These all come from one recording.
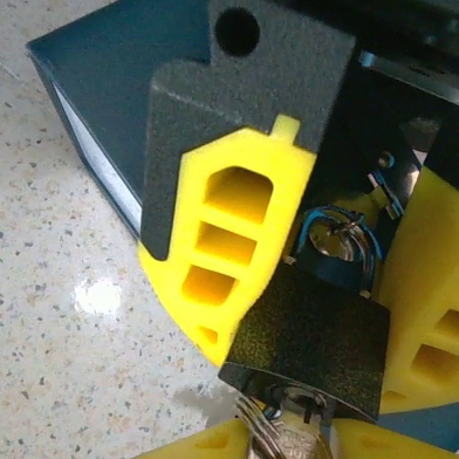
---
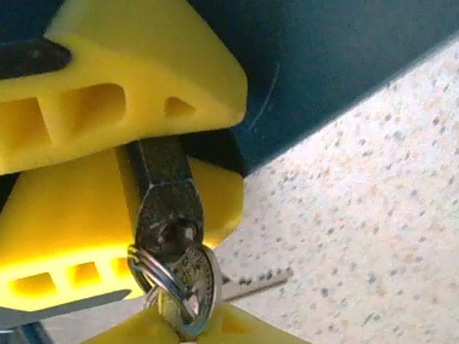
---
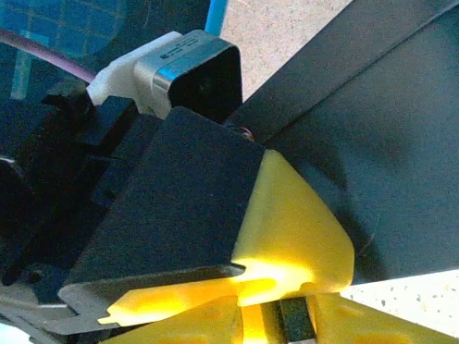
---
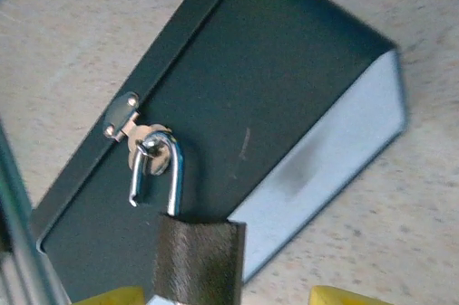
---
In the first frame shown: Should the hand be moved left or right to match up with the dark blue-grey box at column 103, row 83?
Left, as far as I can tell.
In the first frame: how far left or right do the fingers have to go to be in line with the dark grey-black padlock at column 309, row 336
Maybe 0.3 centimeters to the right.
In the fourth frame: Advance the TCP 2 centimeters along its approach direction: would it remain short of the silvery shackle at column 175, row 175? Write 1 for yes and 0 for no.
1
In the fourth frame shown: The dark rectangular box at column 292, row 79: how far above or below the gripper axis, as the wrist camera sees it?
Should be 4.8 centimeters up.
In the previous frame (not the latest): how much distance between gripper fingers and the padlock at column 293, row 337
My estimate: 0.8 centimeters.
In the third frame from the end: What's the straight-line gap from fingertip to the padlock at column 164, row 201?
About 2.9 centimeters straight-line.
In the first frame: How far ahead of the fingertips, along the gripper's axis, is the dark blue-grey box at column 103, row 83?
Looks like 5.6 centimeters.
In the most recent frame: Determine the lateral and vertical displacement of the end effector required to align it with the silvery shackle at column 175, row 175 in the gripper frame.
Move 1.8 centimeters to the left and 1.6 centimeters up to align with the silvery shackle at column 175, row 175.
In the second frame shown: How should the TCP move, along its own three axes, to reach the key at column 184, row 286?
It needs 0.1 centimeters to the left, 1.7 centimeters up and 0.6 centimeters back.
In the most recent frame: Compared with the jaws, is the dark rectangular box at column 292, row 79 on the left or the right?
The answer is right.
